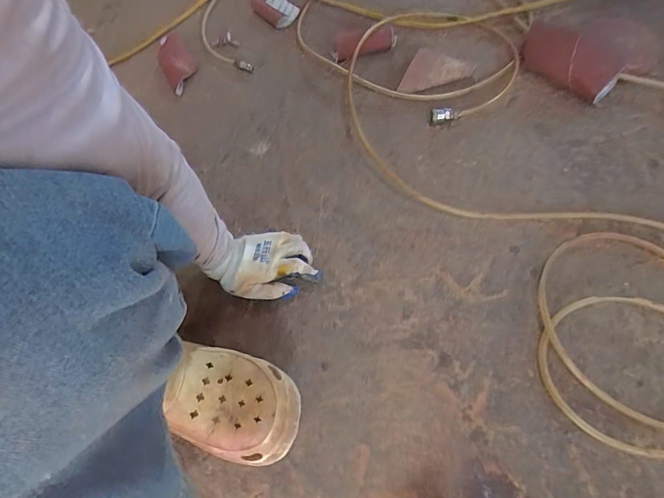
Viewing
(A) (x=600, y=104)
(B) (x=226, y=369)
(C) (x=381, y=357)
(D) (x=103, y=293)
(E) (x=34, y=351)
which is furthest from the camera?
(A) (x=600, y=104)

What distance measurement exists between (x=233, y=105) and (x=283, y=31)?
211mm

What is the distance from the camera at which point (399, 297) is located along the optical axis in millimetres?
555

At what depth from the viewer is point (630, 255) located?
0.548 m

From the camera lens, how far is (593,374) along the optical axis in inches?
19.22

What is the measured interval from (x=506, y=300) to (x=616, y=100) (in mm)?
417

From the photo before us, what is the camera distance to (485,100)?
0.697 m

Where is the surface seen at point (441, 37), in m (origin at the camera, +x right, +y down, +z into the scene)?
(0.219, -0.422, 0.799)

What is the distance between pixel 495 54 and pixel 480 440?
67.5cm

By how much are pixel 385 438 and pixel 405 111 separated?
0.530m

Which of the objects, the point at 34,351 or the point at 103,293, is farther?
the point at 103,293

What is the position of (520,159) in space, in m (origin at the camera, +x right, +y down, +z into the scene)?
(0.299, -0.142, 0.636)

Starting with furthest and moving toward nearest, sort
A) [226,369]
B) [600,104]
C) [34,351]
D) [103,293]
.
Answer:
1. [600,104]
2. [226,369]
3. [103,293]
4. [34,351]

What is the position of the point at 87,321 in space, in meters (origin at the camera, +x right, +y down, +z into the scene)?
(-0.091, 0.027, 0.150)

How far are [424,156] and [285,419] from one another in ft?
1.465

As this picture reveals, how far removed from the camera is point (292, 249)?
0.556 meters

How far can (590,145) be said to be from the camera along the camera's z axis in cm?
63.6

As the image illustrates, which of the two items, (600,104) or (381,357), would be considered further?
(600,104)

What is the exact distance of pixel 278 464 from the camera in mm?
474

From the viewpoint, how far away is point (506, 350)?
51.1cm

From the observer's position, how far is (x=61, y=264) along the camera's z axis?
0.147m

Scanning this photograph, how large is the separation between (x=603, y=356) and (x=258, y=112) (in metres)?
0.651
